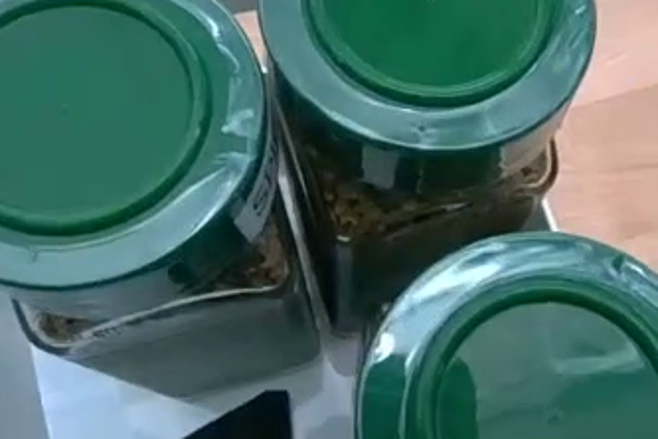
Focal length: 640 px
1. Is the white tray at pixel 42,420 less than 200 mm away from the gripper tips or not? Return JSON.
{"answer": true}
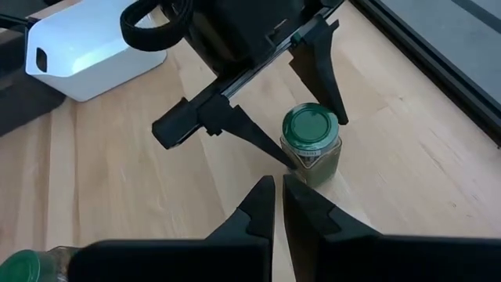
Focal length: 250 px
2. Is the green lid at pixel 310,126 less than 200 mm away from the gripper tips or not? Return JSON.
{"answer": true}
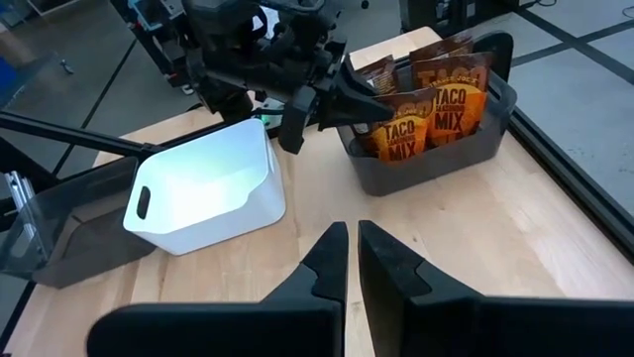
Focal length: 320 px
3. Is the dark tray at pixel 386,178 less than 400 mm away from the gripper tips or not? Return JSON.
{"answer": true}
